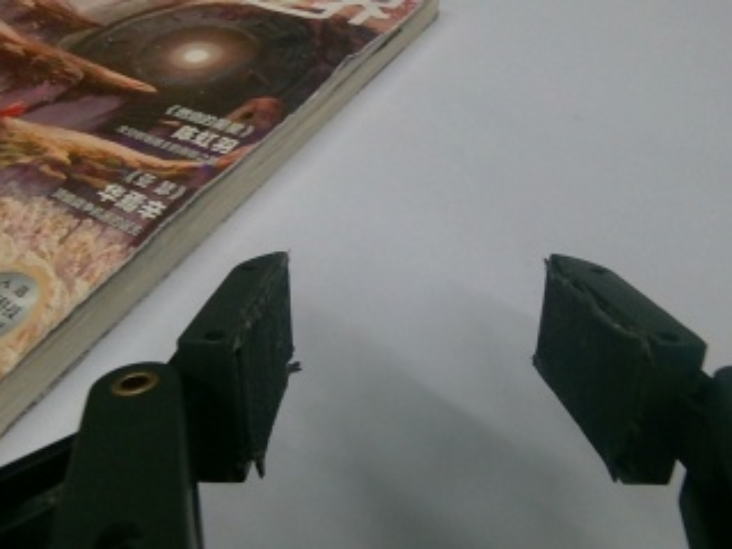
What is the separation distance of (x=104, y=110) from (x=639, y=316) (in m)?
0.178

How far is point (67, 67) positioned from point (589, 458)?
22.1 cm

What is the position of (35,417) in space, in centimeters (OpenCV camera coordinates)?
(-7.7, 3.3, 11.6)

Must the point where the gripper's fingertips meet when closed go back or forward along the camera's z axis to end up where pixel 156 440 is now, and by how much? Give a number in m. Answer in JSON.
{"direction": "back", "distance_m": 0.057}

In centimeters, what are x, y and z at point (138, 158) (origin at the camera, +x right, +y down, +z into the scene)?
(-7.1, -3.6, 15.7)

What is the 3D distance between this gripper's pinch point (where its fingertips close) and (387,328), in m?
0.023

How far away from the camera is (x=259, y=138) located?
0.526 feet

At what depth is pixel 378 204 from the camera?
162mm

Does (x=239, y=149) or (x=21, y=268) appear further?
(x=239, y=149)

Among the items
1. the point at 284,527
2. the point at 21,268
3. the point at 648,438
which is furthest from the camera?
the point at 21,268

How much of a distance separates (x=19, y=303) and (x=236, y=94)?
97 millimetres

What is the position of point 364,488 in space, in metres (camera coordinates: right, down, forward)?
(0.000, 0.047, 0.109)

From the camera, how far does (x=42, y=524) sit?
0.191 ft

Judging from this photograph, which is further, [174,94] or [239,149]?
[174,94]

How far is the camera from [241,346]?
0.223ft

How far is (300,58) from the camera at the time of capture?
0.189 metres

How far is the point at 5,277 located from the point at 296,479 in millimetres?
91

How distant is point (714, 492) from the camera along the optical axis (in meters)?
0.060

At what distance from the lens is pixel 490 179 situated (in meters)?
0.171

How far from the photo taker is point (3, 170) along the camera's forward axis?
0.156 m

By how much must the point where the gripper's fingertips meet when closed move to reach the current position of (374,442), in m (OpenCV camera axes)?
(-0.009, 0.032, 0.003)

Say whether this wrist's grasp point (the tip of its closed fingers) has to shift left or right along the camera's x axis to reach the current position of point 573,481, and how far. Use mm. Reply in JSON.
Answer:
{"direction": "right", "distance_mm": 35}

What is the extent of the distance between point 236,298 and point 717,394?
0.224ft

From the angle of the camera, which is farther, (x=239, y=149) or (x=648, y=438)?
(x=239, y=149)

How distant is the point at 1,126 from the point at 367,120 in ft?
0.413

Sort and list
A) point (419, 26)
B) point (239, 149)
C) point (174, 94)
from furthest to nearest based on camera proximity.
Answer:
1. point (419, 26)
2. point (174, 94)
3. point (239, 149)

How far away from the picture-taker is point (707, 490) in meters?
0.061
